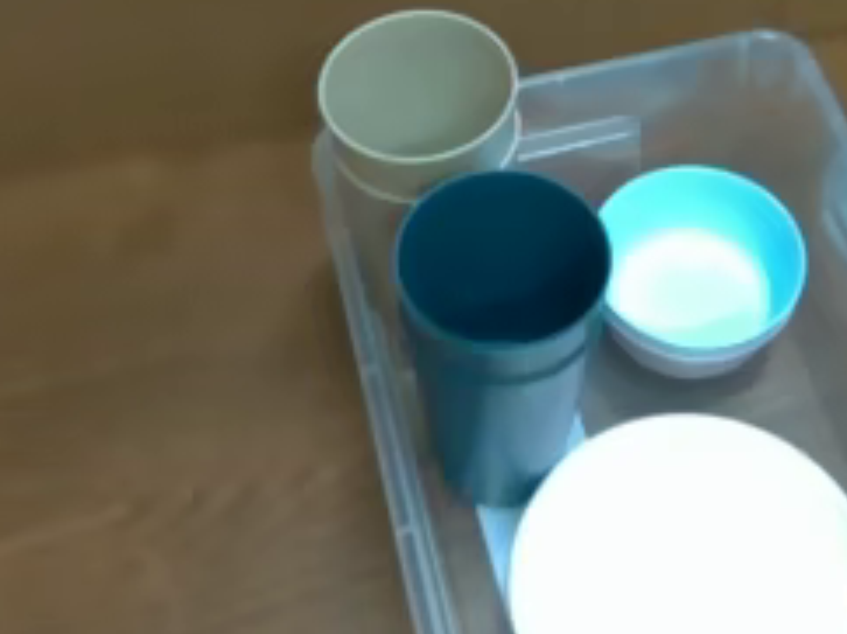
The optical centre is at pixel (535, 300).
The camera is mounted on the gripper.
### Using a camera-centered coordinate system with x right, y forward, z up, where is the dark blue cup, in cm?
(-1.4, 51.5, 2.8)

